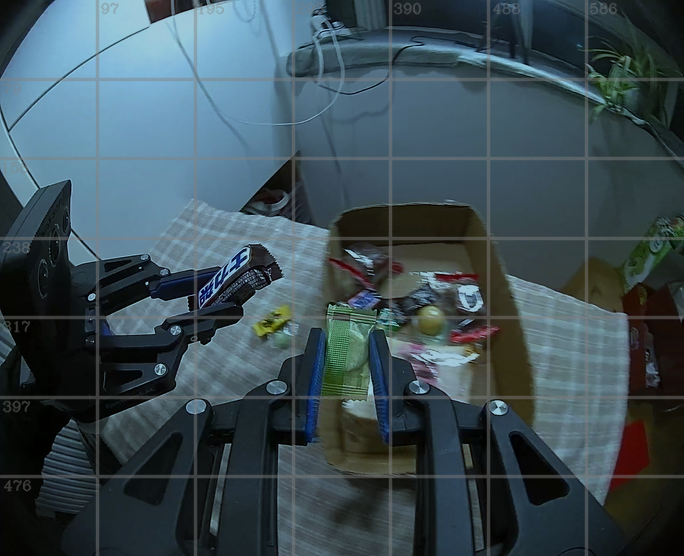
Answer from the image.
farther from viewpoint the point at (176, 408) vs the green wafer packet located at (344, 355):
the point at (176, 408)
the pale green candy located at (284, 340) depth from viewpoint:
10.8 inches
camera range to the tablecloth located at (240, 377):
10.2 inches
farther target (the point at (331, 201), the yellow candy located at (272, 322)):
the point at (331, 201)
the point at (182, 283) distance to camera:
6.6 inches
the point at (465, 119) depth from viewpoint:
18.5 inches
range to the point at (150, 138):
13.3 inches
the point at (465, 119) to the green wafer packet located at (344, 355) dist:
22.8 inches
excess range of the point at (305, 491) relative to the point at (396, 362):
3.5 inches
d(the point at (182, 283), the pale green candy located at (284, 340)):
5.4 inches
